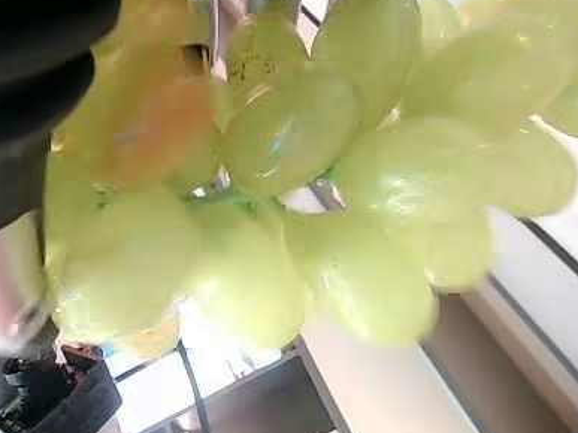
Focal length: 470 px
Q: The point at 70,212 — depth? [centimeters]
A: around 7.0 centimeters
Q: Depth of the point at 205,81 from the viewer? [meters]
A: around 0.070 meters
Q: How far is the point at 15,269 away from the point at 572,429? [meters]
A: around 1.407 meters
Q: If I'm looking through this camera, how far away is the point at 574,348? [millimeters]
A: around 1281 millimeters
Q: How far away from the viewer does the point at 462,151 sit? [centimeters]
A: around 5.7 centimeters
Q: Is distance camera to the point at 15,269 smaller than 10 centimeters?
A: yep
